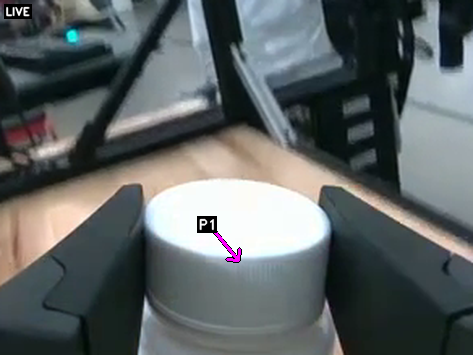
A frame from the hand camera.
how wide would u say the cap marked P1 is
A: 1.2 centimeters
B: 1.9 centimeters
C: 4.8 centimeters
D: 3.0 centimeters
D
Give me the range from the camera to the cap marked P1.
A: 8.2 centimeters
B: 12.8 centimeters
A
